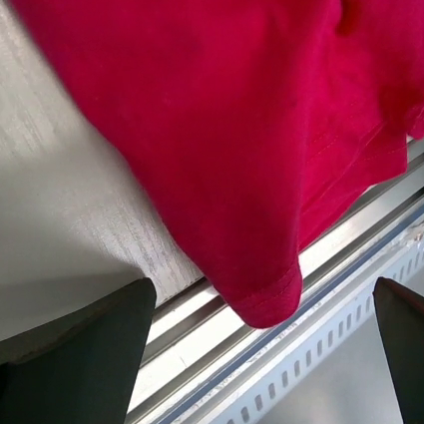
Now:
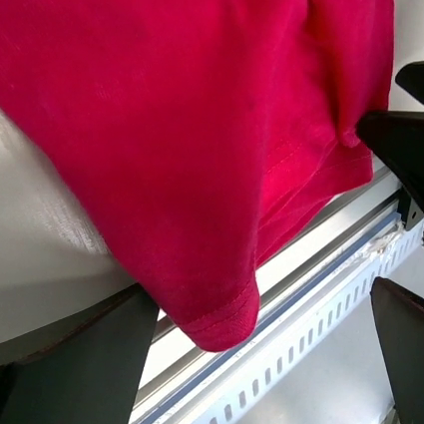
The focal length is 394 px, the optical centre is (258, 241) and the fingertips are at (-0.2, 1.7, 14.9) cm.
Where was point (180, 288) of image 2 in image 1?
[232, 268]
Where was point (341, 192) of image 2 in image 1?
[376, 182]
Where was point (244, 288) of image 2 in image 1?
[289, 269]
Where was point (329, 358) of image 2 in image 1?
[369, 343]
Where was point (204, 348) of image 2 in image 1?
[252, 325]
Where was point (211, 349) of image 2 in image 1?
[258, 326]
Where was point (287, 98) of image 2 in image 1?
[324, 95]
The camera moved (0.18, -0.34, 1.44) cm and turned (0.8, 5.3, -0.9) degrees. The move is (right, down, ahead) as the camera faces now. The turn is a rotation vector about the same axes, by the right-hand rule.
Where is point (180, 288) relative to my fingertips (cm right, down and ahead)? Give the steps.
In image 1: (232, 268)
Lens distortion: small, but the shift is too small to rely on once the turn is undone
Depth ≈ 13.0 cm
Right of the camera = (x − centre x) × depth / focal length = (180 − 258) × 13.0 / 394 = -2.6 cm
Down from the camera = (y − centre y) × depth / focal length = (288 − 241) × 13.0 / 394 = 1.6 cm
From the fingertips = (right, down, depth) − fingertips = (-2.6, 1.6, 13.0) − (-0.2, 1.7, 14.9) = (-2.4, -0.1, -1.9) cm
Between the fingers? maybe
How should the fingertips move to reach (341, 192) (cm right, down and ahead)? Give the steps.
In image 1: (376, 182)
Lens distortion: small
Corrected for the turn = (376, 182) rotated by (-0.8, -5.3, 0.9) degrees = (338, 190)
Parallax in x = 338 − 341 = -3 px, too small to triangulate
Depth ≈ 19.4 cm
Right of the camera = (x − centre x) × depth / focal length = (341 − 258) × 19.4 / 394 = 4.1 cm
Down from the camera = (y − centre y) × depth / focal length = (192 − 241) × 19.4 / 394 = -2.4 cm
From the fingertips = (right, down, depth) − fingertips = (4.1, -2.4, 19.4) − (-0.2, 1.7, 14.9) = (4.3, -4.1, 4.5) cm
Between the fingers? no
